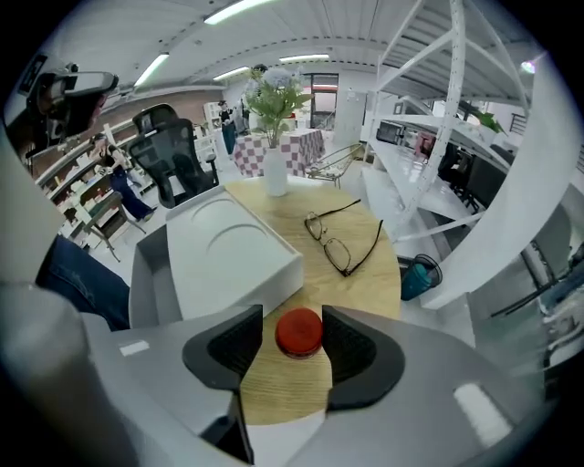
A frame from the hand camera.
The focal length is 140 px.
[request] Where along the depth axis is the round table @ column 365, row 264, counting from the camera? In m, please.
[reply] 0.218 meters.
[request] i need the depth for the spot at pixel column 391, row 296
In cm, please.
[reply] 17.9 centimeters.
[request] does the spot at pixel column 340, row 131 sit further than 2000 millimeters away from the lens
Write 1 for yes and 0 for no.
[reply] 1
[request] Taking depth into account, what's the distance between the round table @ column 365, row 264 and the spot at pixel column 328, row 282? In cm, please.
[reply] 7.4 centimeters.
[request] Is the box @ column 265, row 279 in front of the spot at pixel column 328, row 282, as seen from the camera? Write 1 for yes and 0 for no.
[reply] 1
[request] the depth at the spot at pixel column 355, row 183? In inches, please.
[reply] 79.7 inches.
